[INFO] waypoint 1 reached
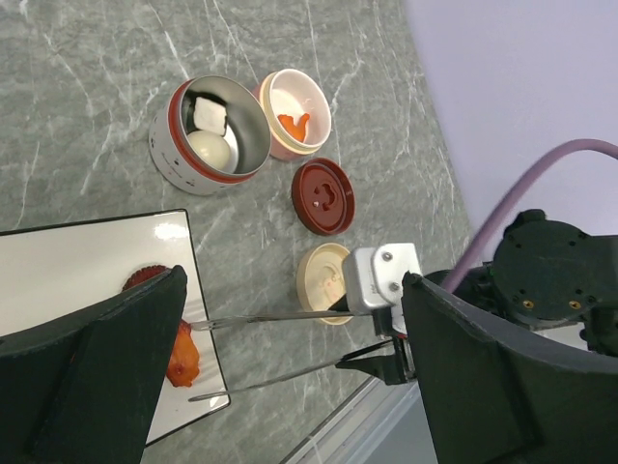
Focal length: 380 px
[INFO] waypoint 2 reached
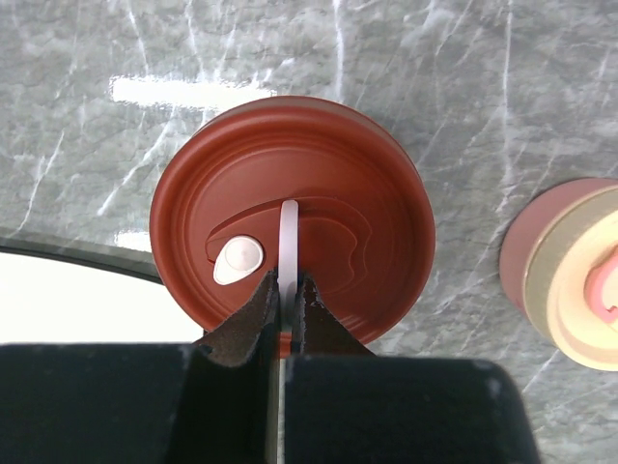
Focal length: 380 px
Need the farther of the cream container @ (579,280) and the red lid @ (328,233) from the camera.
The cream container

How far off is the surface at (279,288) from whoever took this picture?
12.2 cm

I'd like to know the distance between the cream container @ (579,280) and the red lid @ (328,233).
17.3 cm

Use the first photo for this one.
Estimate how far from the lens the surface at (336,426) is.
52.5 cm

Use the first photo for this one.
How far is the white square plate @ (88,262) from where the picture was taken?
34.1 cm

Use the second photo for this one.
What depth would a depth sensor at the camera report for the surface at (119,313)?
26.8 cm

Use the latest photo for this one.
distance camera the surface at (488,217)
27.3 cm

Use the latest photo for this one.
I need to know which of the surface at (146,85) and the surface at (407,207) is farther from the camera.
The surface at (146,85)

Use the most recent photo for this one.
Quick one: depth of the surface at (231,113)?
12.9 cm

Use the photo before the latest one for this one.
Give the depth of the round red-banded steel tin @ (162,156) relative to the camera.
38.9 cm

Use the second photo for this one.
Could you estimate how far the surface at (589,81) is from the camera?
24.7 cm

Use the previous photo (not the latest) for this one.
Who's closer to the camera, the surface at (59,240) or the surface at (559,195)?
The surface at (59,240)

